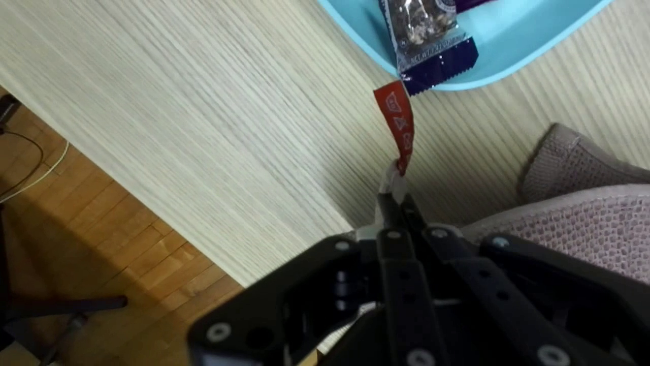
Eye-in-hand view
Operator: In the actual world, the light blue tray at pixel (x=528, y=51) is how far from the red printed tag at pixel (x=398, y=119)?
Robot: The estimated distance from the red printed tag at pixel (x=398, y=119) to the light blue tray at pixel (x=528, y=51) is 99 millimeters.
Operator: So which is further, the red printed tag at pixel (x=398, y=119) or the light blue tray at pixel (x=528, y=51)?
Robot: Comparing the light blue tray at pixel (x=528, y=51) and the red printed tag at pixel (x=398, y=119), the more distant object is the light blue tray.
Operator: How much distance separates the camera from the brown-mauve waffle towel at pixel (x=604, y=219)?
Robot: The distance from the camera to the brown-mauve waffle towel at pixel (x=604, y=219) comes out to 224 millimeters.
